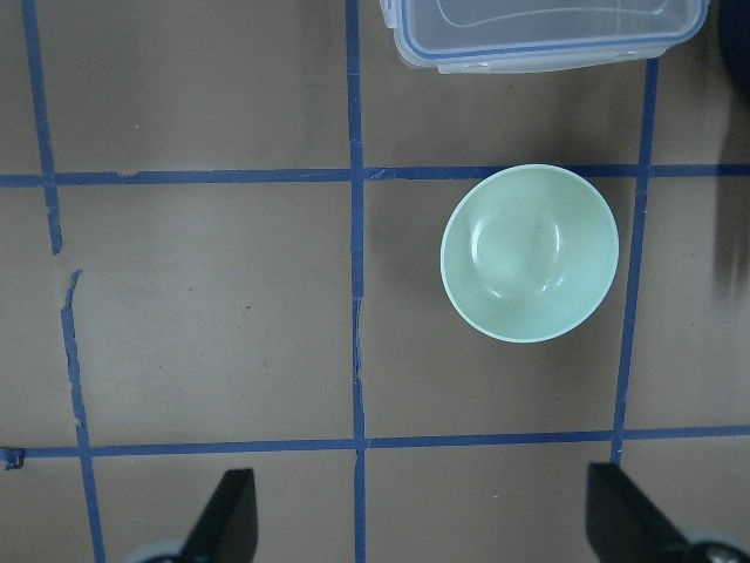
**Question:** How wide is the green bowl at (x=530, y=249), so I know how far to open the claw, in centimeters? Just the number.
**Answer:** 13

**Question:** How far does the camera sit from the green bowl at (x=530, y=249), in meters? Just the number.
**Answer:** 0.46

